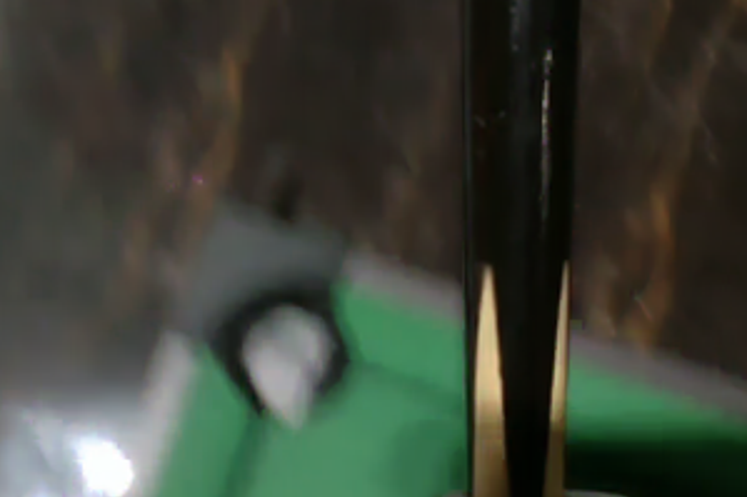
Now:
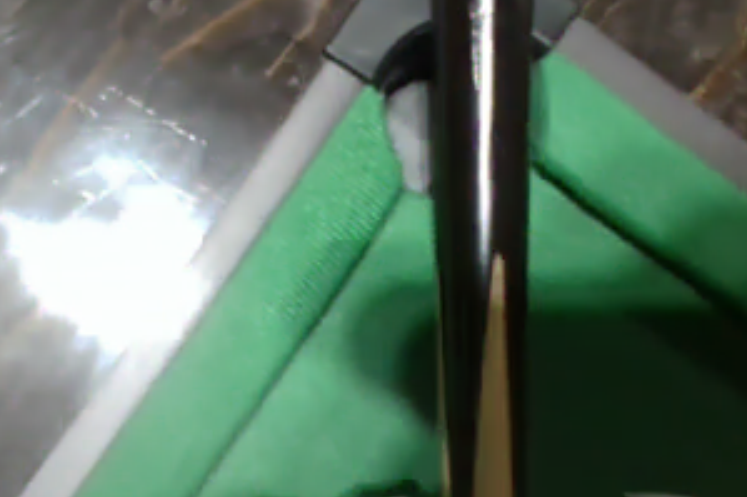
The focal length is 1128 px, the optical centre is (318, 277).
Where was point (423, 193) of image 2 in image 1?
[286, 430]
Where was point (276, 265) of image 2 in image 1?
out of view
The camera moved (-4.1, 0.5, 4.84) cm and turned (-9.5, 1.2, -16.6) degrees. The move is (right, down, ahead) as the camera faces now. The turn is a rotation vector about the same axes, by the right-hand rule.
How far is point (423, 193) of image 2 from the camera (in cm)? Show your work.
In image 1: (286, 430)
Lens distortion: small
With the camera's turn undone = (286, 430) rotated by (9.5, -1.2, 16.6) degrees = (248, 226)
Disparity in x = 248 - 423 = -175 px
Pixels from centre = 248 - 318 = -70 px
Depth = (focal length · move right - pixels from centre · move ahead) / disparity = (1128 · (-4.1) - (-70) · 4.84) / (-175) = (-4624.8 - (-338.8)) / (-175) = -4286 / (-175) = 24.5 cm
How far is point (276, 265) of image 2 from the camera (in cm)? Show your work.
In image 1: out of view, so can't triangulate
Depth by eye ≈ 22.8 cm
